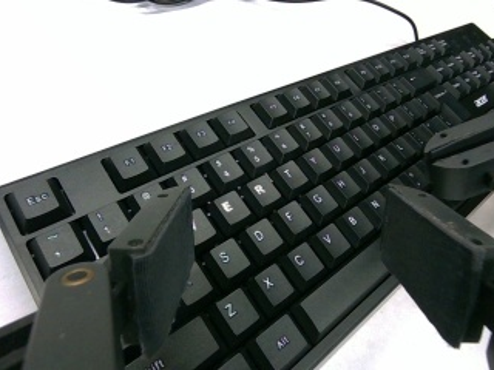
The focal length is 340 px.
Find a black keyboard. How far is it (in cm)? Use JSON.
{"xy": [286, 161], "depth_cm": 17.9}
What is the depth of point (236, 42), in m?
0.25
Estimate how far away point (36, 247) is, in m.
0.12
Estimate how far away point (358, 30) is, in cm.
31.1
